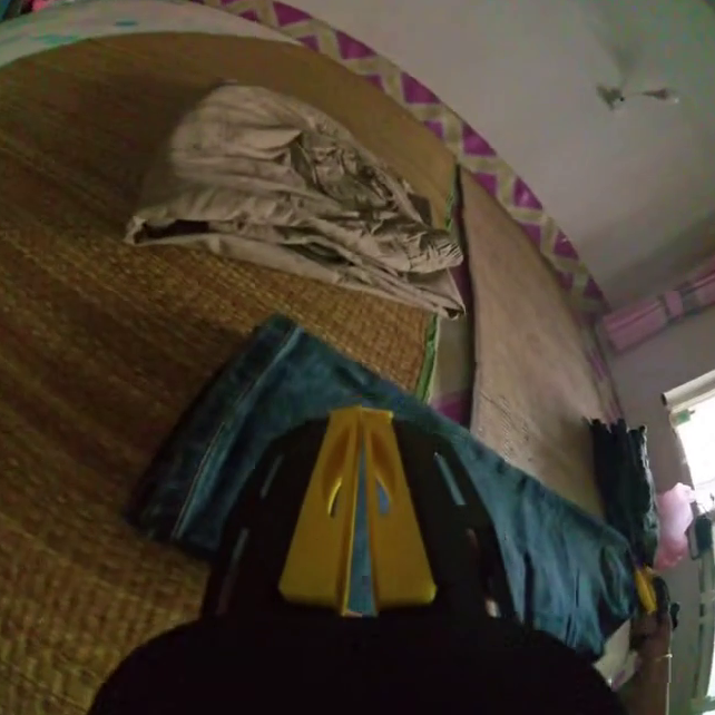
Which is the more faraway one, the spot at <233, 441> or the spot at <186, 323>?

spot at <186, 323>

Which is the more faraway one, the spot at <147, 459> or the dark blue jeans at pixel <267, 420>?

dark blue jeans at pixel <267, 420>

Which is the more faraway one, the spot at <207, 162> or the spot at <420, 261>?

spot at <420, 261>

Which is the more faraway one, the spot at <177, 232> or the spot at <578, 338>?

spot at <578, 338>

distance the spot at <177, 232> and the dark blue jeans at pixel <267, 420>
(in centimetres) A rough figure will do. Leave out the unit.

22

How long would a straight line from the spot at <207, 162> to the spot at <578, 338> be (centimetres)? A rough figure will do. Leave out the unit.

197

